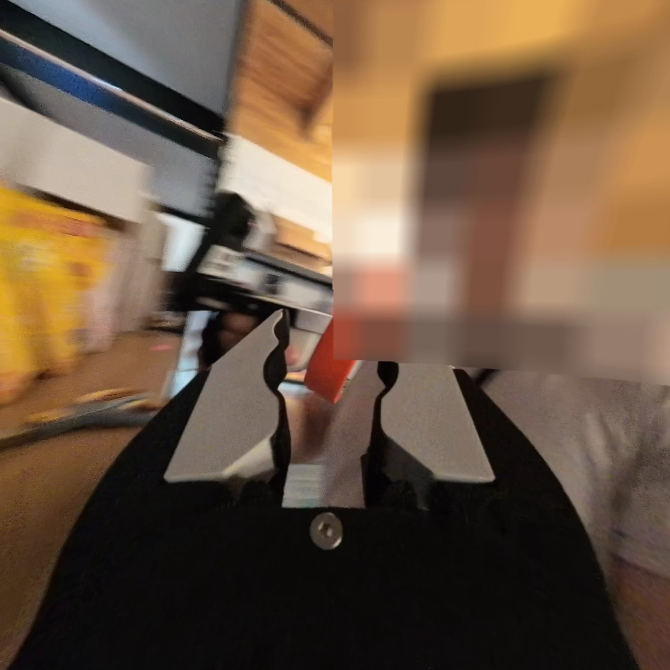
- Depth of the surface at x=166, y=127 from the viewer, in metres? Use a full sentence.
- Measured from the camera, the surface at x=166, y=127 is 0.791 m away.
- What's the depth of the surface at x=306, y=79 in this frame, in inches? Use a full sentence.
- The distance between the lens and the surface at x=306, y=79 is 107.7 in.
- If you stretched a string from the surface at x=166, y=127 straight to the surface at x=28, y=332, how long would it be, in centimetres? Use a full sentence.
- A string stretched from the surface at x=166, y=127 to the surface at x=28, y=332 would measure 78.3 cm.
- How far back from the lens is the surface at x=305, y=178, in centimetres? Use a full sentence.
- The surface at x=305, y=178 is at a depth of 317.0 cm.
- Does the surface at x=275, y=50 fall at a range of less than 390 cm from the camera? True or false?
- True.
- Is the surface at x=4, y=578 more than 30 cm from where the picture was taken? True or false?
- False.
